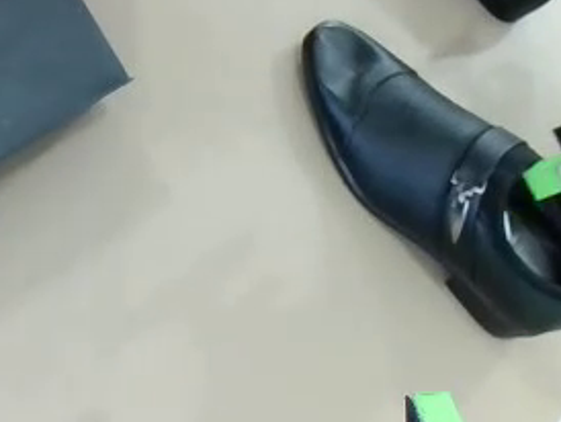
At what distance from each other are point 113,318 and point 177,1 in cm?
23.3

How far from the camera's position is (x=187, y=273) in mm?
463

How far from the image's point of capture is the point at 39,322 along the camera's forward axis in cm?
41.6

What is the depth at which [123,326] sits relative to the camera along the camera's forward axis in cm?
43.6

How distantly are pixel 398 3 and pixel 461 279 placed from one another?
240 millimetres

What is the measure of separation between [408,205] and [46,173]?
0.24 m

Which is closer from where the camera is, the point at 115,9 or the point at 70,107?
the point at 70,107

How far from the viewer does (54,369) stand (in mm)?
412

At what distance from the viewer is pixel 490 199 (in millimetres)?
473

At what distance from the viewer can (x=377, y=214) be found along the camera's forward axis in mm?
526

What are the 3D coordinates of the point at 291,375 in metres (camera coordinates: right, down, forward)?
(0.008, 0.105, 0.470)

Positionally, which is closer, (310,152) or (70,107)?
(70,107)

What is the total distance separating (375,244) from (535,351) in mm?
162

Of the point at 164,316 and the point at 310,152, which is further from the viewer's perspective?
the point at 310,152

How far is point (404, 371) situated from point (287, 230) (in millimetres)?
128

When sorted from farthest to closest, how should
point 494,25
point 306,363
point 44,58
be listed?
point 494,25 > point 306,363 > point 44,58

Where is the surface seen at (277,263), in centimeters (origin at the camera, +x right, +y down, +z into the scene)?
(-0.2, 3.4, 48.9)

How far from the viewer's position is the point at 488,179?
47.4 centimetres

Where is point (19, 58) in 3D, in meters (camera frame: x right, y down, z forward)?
(-0.142, -0.085, 0.385)

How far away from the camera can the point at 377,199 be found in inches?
20.21

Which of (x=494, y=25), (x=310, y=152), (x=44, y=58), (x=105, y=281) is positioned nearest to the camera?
(x=44, y=58)

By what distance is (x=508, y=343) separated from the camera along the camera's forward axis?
0.55 metres

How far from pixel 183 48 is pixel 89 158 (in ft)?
0.36
